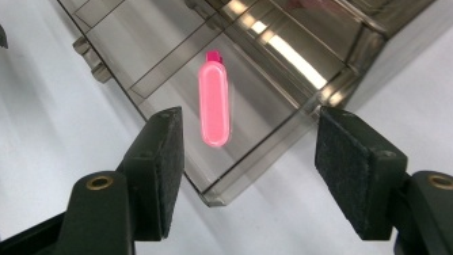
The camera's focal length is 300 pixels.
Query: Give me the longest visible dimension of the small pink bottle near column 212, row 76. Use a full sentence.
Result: The estimated length of the small pink bottle near column 212, row 76 is 2.0 in.
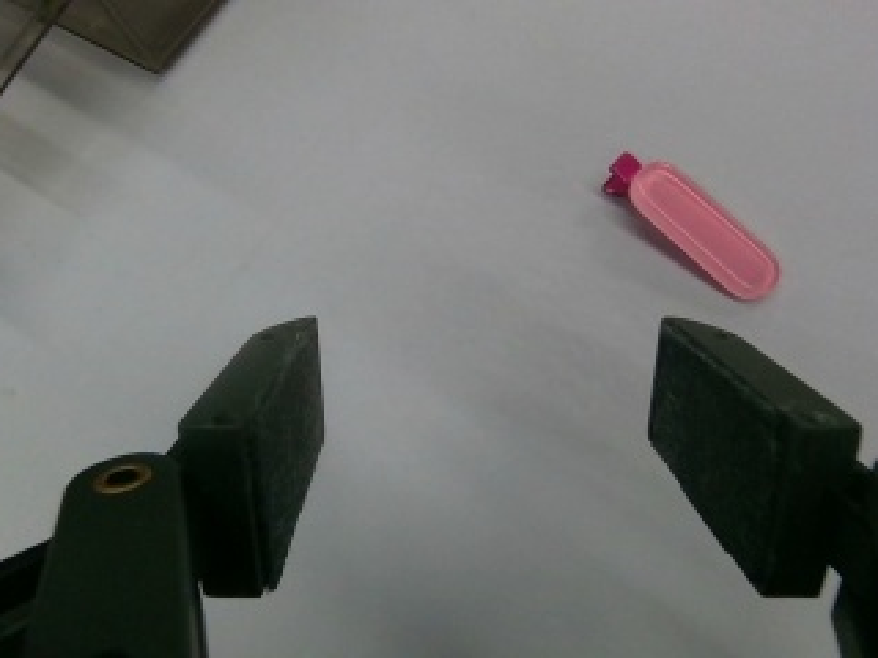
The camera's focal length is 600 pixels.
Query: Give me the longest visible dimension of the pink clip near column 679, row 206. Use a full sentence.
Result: The estimated length of the pink clip near column 679, row 206 is 2.1 in.
